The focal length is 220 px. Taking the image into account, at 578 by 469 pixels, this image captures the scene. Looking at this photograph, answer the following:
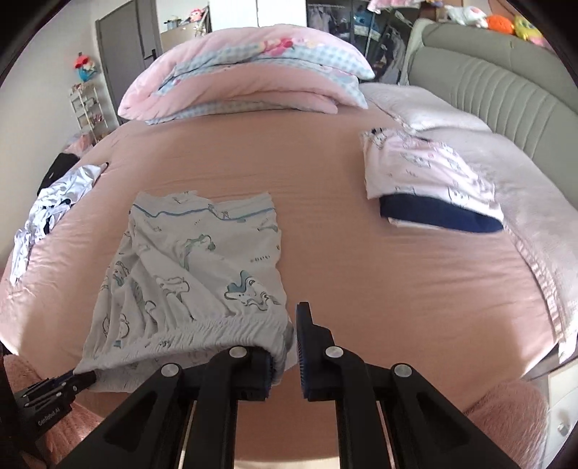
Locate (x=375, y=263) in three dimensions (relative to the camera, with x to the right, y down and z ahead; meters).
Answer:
(0.107, 0.014, 0.261)

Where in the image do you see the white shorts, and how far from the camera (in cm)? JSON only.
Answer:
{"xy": [202, 267], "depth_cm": 24.6}

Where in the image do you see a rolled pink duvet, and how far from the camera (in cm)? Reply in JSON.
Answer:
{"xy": [246, 65], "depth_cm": 53.9}

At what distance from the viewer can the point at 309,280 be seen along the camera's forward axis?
25.2cm

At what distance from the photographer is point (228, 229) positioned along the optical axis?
29.2 cm

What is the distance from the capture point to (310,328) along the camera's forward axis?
10.3 centimetres

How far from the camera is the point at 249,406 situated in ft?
0.557

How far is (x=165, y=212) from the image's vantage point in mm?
312

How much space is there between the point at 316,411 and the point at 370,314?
115 mm

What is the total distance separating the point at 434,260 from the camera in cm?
25.6

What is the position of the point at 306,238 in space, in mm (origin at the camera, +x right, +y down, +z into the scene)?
(23, -17, 292)

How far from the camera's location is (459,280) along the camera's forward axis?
0.233m

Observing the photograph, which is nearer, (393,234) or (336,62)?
(393,234)

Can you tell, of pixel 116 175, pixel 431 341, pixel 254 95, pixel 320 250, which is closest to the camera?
pixel 431 341

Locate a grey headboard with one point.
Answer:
(488, 72)

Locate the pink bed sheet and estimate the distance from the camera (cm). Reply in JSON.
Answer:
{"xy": [379, 289], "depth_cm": 23.8}

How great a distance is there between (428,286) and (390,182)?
15.2 centimetres

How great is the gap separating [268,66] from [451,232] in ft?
2.269

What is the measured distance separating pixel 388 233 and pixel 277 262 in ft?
0.520

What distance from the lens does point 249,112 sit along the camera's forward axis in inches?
26.73

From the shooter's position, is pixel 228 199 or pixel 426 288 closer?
pixel 426 288
